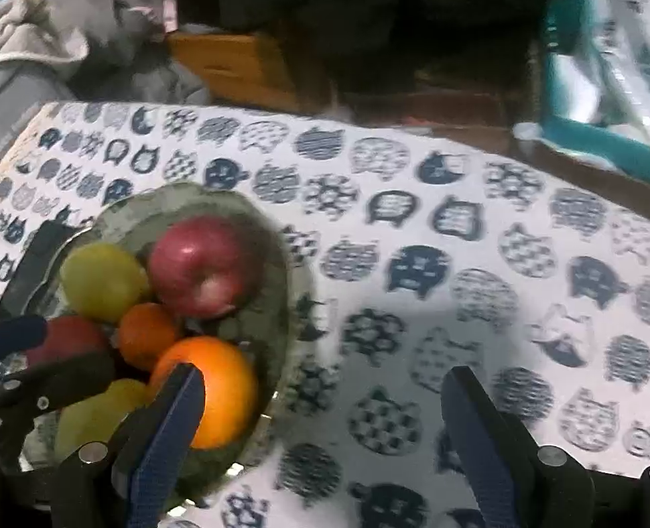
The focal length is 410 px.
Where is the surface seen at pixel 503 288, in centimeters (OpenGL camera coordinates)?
(10.9, -1.5, -23.7)

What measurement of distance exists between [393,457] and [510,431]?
5.38 inches

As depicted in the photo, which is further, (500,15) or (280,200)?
(500,15)

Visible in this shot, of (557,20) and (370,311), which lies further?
(557,20)

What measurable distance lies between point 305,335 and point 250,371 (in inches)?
1.89

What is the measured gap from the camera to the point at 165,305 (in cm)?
26.2

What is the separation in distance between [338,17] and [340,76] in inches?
13.76

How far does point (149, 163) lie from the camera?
1.246ft

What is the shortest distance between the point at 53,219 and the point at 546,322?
0.476 meters

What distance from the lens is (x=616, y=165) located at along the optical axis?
32.6 centimetres

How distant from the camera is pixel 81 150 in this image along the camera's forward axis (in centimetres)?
42.1

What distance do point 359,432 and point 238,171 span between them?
0.233 meters

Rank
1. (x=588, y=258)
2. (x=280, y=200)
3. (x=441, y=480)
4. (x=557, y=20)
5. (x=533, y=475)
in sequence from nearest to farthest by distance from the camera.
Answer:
(x=533, y=475), (x=441, y=480), (x=588, y=258), (x=280, y=200), (x=557, y=20)

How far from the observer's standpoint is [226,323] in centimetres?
28.6

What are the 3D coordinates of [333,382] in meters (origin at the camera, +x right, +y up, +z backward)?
(0.005, -0.068, -0.231)

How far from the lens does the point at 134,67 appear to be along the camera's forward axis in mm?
750

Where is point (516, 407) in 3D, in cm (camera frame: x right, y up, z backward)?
(11.1, -8.2, -21.1)

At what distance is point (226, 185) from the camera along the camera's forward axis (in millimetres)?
341

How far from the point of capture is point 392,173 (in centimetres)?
30.1

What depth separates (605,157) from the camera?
32.7cm

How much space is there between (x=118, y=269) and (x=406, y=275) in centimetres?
20.0

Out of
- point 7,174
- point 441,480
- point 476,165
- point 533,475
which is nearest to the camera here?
point 533,475

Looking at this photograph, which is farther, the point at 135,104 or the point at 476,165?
the point at 135,104
